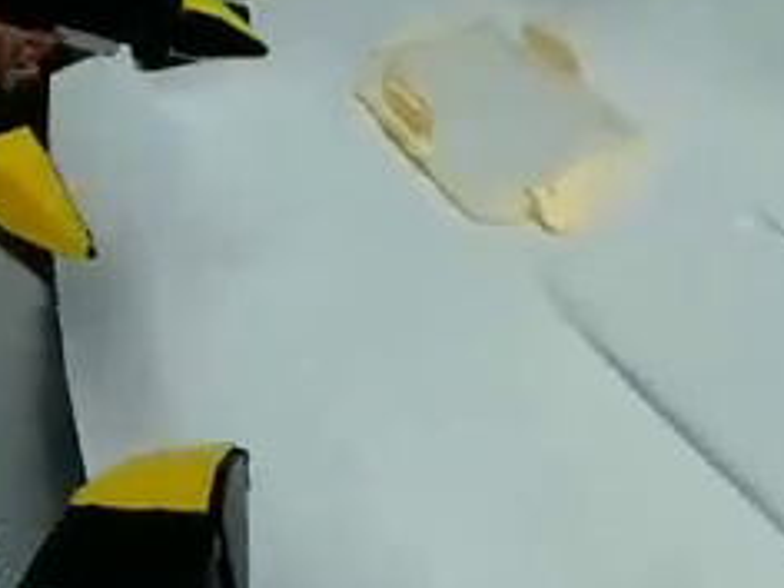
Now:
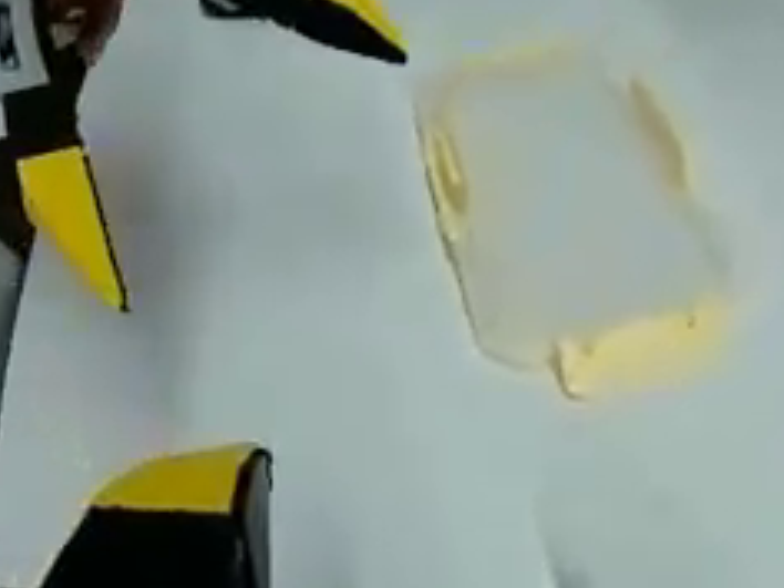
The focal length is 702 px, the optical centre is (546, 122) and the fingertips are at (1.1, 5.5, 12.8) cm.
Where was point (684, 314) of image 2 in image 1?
[611, 153]
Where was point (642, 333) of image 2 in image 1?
[588, 170]
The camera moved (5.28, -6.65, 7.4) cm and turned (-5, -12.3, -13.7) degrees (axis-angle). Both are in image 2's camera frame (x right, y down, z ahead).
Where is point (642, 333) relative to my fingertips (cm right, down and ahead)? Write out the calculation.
Same point in image 1: (588, 170)
Lens distortion: small
Without the rotation = (588, 170) rotated by (5, 12.3, 13.7) degrees = (736, 137)
Disparity in y = 137 - 333 = -196 px
Pixels from centre = 137 - 122 = 15 px
Depth = (focal length * move down - pixels from centre * move ahead) / disparity = (702 * (-6.65) - 15 * 7.4) / (-196) = (-4668.3 - 111) / (-196) = -4779.3 / (-196) = 24.4 cm
Right of the camera ~ 3.5 cm
Down from the camera ~ 7.6 cm
From the fingertips = (right, down, depth) - fingertips = (3.5, 7.6, 24.4) - (1.1, 5.5, 12.8) = (2.4, 2.1, 11.6) cm
Between the fingers? no
